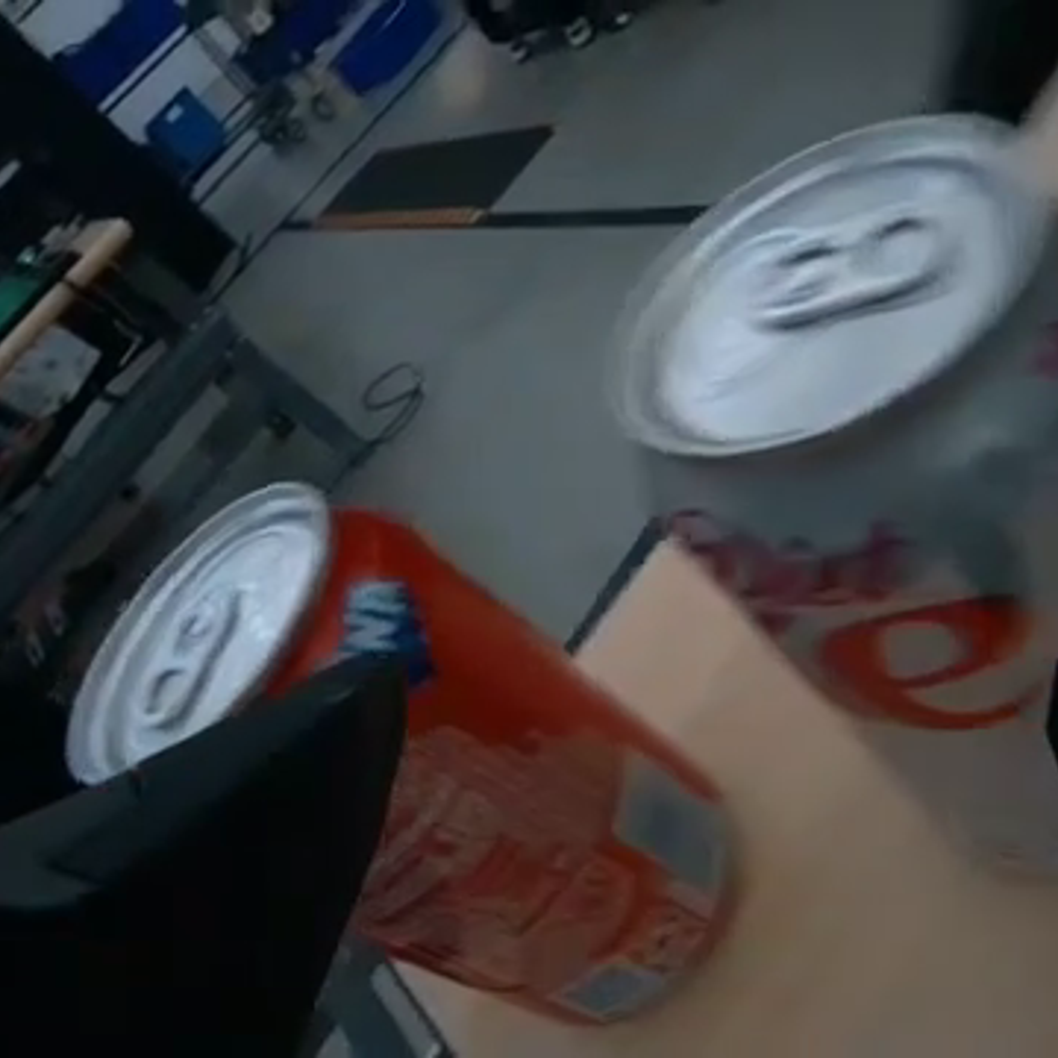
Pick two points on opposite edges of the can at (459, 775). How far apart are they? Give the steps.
Real size ≈ 12.8 cm
Endpoints: (140, 594), (723, 924)
Size in pixels = √((723 - 140)² + (924 - 594)²) = 670 px
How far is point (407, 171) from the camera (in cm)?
351.1
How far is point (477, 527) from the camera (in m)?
1.988
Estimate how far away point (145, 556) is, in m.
2.642
